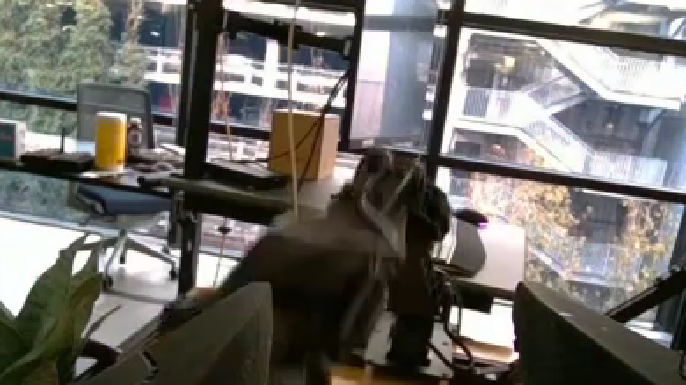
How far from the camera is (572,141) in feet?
10.117

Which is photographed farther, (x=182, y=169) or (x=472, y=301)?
(x=182, y=169)

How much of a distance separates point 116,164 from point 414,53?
4.515 feet

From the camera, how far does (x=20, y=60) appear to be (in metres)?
3.439

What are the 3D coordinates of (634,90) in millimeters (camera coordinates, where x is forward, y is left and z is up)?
(3000, -1534, 536)

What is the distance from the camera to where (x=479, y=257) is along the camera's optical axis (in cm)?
118.9

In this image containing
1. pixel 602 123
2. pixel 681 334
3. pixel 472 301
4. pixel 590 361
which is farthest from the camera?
pixel 602 123

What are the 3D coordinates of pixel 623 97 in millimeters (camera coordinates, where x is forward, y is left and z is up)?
(3015, -1486, 501)

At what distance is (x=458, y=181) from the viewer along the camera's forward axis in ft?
10.491

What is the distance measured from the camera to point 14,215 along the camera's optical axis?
3475 mm

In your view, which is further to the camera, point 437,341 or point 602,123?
point 602,123

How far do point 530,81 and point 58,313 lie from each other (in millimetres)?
2984

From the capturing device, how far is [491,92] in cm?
311.6

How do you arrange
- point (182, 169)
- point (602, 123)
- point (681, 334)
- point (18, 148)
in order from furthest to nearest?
1. point (602, 123)
2. point (18, 148)
3. point (182, 169)
4. point (681, 334)

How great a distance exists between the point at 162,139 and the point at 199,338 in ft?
11.136

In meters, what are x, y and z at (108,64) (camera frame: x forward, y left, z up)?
(3.373, 1.379, 0.753)

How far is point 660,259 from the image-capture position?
121.95 inches

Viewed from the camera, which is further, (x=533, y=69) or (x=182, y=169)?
(x=533, y=69)

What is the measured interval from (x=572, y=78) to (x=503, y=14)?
49.6 centimetres

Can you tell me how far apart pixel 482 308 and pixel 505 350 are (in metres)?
0.154

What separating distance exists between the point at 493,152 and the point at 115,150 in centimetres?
195.8

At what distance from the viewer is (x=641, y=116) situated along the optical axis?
3014mm

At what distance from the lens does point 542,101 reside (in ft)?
10.104
